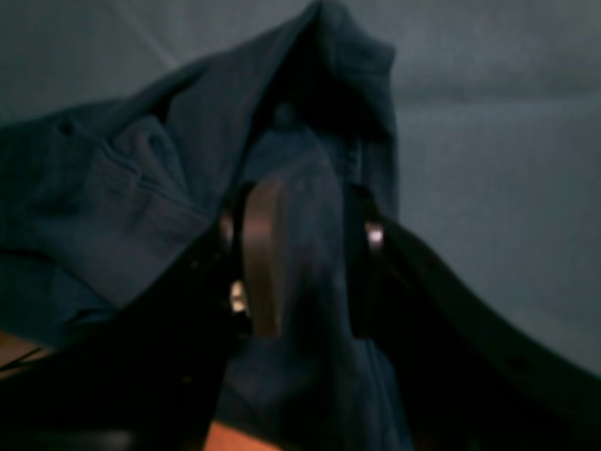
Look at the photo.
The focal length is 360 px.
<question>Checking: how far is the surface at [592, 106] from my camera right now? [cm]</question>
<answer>16.9 cm</answer>
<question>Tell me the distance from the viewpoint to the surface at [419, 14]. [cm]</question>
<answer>20.6 cm</answer>
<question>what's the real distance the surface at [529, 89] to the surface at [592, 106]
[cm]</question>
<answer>2.9 cm</answer>
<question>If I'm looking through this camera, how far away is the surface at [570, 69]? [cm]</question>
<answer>17.4 cm</answer>
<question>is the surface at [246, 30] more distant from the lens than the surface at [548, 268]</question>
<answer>yes</answer>
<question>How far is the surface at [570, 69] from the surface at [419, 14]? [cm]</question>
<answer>8.6 cm</answer>
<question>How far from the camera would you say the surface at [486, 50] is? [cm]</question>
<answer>19.0 cm</answer>
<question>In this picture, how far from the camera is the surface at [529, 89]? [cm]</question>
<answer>18.0 cm</answer>
